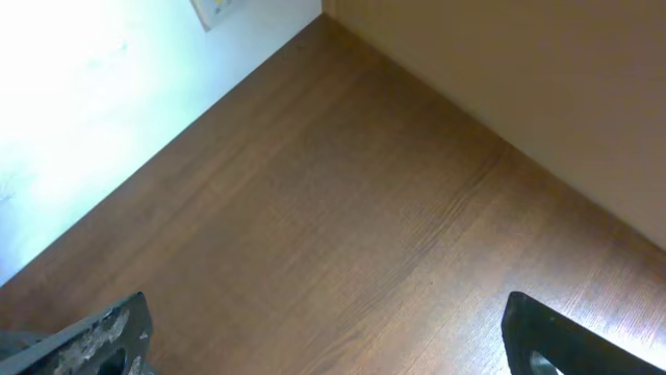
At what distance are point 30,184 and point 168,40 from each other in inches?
9.88

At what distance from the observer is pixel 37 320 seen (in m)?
0.470

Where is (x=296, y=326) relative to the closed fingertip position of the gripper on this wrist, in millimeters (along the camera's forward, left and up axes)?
(363, 46, -156)

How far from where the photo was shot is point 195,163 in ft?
1.786

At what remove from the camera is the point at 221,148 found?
0.552m

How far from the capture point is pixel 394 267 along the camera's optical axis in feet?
1.577

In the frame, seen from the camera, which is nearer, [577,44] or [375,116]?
[577,44]

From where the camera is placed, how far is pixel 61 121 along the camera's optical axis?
1.301ft

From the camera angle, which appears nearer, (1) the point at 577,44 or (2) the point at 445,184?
(1) the point at 577,44

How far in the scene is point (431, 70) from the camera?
0.550m

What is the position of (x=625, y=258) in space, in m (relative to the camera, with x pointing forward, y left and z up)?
(0.475, -0.421, -0.103)

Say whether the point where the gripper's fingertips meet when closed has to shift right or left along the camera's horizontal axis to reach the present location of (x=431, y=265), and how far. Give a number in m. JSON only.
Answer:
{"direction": "right", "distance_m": 0.144}

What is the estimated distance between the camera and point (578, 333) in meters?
0.070

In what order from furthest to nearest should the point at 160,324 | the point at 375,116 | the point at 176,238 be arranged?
the point at 375,116 > the point at 176,238 > the point at 160,324

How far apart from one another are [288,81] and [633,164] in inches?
19.99

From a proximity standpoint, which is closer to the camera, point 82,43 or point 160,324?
point 82,43

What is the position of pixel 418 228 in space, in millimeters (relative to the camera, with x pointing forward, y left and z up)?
(498, -131, -62)

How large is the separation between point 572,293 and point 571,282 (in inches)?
0.55

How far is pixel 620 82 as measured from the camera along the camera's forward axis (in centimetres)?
36.1

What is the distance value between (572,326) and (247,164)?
0.508 meters

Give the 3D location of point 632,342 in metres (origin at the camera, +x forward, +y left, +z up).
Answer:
(0.440, -0.397, -0.205)

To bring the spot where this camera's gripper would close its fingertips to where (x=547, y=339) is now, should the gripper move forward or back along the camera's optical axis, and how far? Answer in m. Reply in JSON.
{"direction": "back", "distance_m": 0.019}

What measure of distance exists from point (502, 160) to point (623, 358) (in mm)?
523

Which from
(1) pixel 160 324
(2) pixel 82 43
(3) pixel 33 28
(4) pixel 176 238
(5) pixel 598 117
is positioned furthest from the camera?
(4) pixel 176 238

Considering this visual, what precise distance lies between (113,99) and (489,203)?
21.32 inches

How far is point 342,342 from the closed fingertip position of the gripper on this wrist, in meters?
0.395

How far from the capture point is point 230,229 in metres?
0.506
